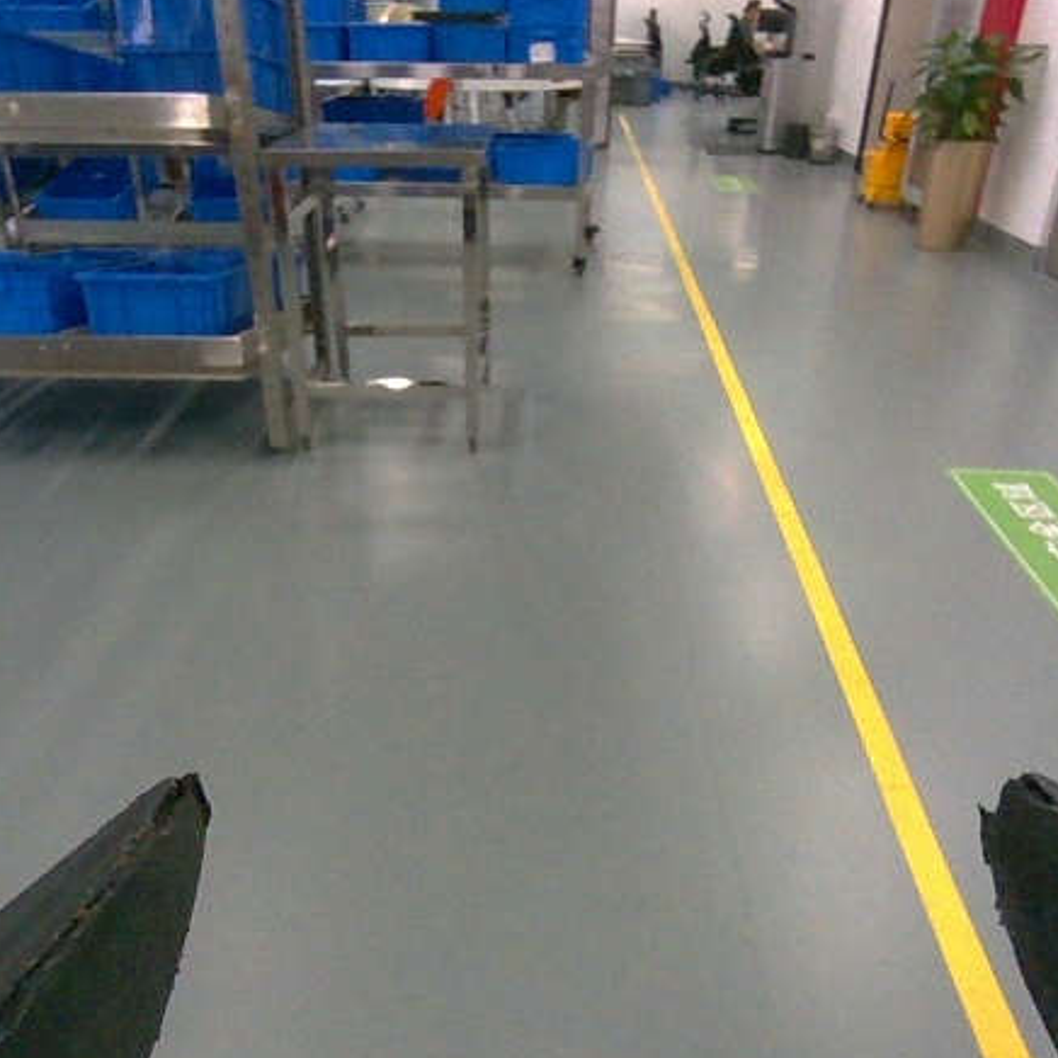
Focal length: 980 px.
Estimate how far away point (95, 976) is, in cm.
7.7
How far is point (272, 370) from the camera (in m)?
2.555
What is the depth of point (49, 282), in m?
2.437
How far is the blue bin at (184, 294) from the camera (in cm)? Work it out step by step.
Real size: about 40.6 cm
Edge pixels: (85, 301), (249, 290)
Apparent size = sqrt((249 - 85)^2 + (301 - 290)^2) = 164 px
Depth = focal length * real size / apparent size = 980 * 40.6 / 164 = 242.6 cm
